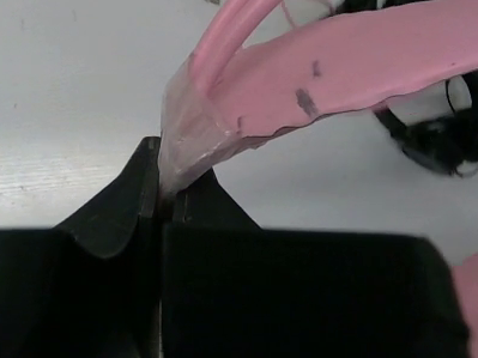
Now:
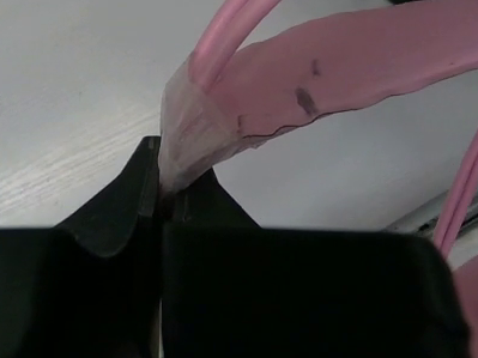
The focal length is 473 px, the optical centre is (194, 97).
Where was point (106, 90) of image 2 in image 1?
[137, 105]
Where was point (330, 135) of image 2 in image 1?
[295, 205]
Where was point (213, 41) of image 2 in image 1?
moved
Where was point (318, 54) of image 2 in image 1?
moved
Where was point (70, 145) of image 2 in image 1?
[93, 136]
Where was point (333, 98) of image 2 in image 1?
moved
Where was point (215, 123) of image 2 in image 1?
moved
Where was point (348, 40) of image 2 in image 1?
moved
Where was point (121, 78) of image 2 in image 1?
[152, 101]
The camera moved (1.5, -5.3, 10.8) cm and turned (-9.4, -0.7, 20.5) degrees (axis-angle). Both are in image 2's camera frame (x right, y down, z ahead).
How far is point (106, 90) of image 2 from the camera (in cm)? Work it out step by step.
Same point in image 1: (137, 105)
Lens distortion: small
Corrected for the turn = (137, 105) rotated by (9.4, 0.7, -20.5) degrees = (135, 47)
Shift in y = 47 − 90 = -43 px
Pixels from centre = 47 − 97 = -50 px
Depth = (focal length × move down − pixels from centre × move ahead) / shift = (473 × (-5.3) − (-50) × 10.8) / (-43) = (-2506.9 − (-540)) / (-43) = -1966.9 / (-43) = 45.7 cm
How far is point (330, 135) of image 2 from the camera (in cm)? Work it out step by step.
Same point in image 1: (295, 205)
Lens distortion: small
Corrected for the turn = (295, 205) rotated by (9.4, 0.7, -20.5) degrees = (317, 85)
Shift in y = 85 − 135 = -50 px
Pixels from centre = 85 − 97 = -12 px
Depth = (focal length × move down − pixels from centre × move ahead) / shift = (473 × (-5.3) − (-12) × 10.8) / (-50) = (-2506.9 − (-129.6)) / (-50) = -2377.3 / (-50) = 47.5 cm
